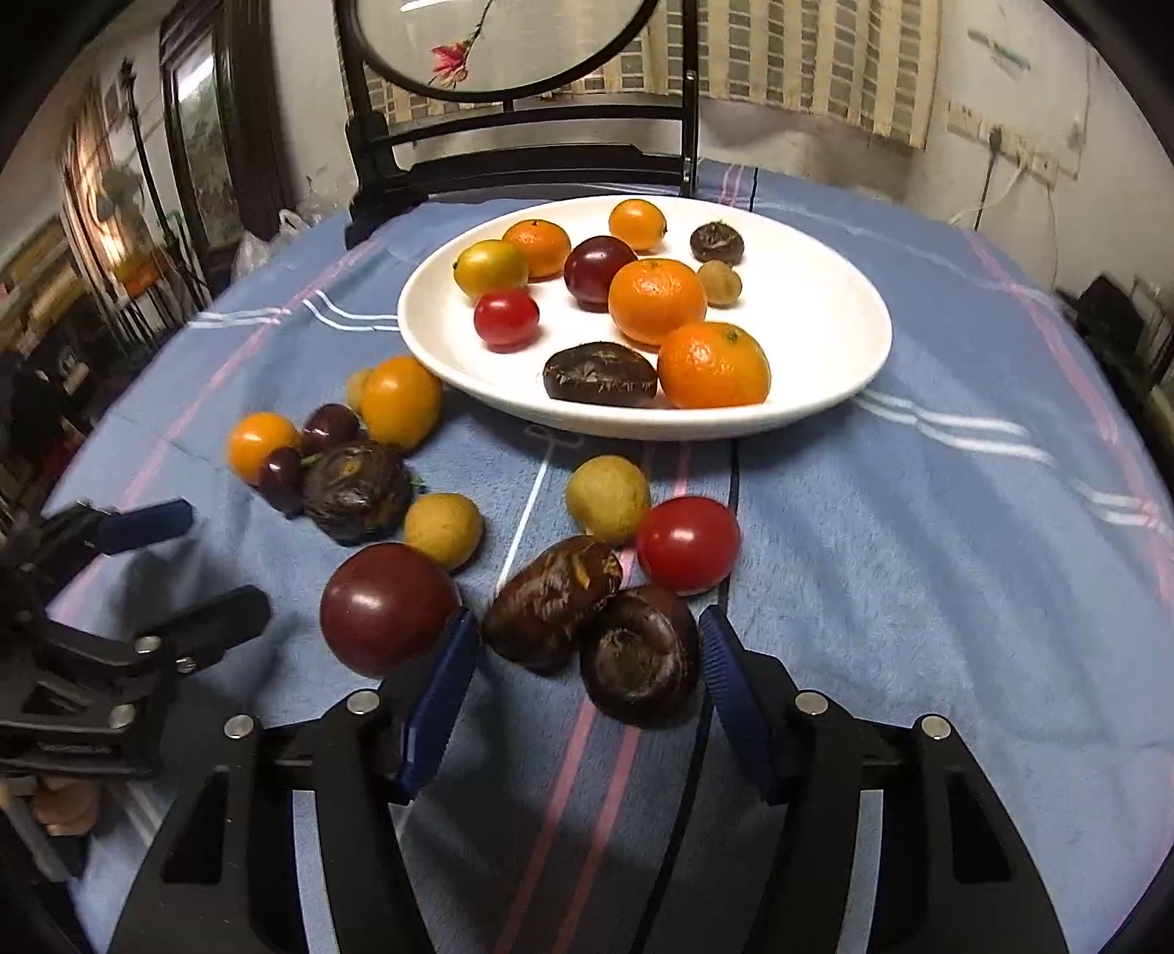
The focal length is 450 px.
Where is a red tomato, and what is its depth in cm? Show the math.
Location: (687, 544)
Edges: (639, 561), (739, 528)
Size in the image = √((739 - 639)² + (561 - 528)²) = 105 px
True size ≈ 3.0 cm
Distance from the camera = focal length · true size / size in the image = 450 · 3.0 / 105 = 12.9 cm
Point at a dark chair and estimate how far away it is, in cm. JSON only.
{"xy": [514, 162], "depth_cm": 34.8}
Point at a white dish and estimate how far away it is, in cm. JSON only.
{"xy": [830, 323], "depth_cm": 20.4}
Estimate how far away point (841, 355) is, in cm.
18.3
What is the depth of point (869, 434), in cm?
17.4
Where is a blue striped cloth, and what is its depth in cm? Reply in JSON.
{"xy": [918, 529], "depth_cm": 14.1}
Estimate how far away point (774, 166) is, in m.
0.762
